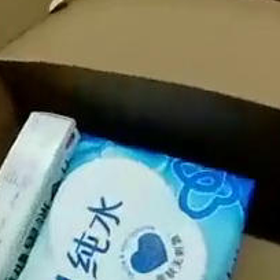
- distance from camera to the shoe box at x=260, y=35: 5.7 in
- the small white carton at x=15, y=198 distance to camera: 5.1 in
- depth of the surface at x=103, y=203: 4.7 in
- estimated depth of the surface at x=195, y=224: 4.4 in
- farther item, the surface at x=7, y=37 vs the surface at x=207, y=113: the surface at x=7, y=37
